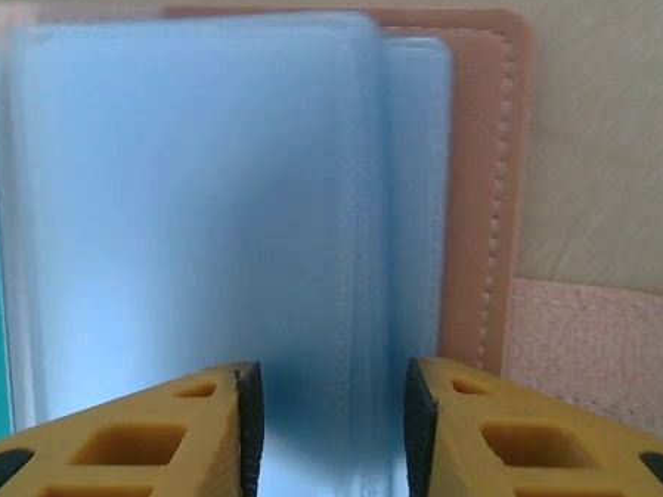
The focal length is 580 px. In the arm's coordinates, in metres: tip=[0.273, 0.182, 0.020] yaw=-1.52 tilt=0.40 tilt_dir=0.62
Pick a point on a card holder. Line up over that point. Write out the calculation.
Card holder: at (499, 180)
Spot straight below the gripper: (339, 378)
Error right in the picture: about 0.025 m
Error up in the picture: about 0.033 m
Picture right, in the arm's axes = (cos(yaw), sin(yaw)) = (cos(-1.52), sin(-1.52)) = (0.051, -0.999)
Picture up, in the arm's axes = (-sin(yaw), cos(yaw)) = (0.999, 0.051)
Move = error right * picture right + error up * picture up = 0.025 * (0.051, -0.999) + 0.033 * (0.999, 0.051) = (0.034, -0.023) m
Goal = tip + move = (0.273, 0.182) + (0.034, -0.023) = (0.307, 0.159) m
Distance to move = sqrt(0.034^2 + (-0.023)^2) = 0.041 m
Already lined up (within 0.02 m)? 0.041 >= 0.02, so no
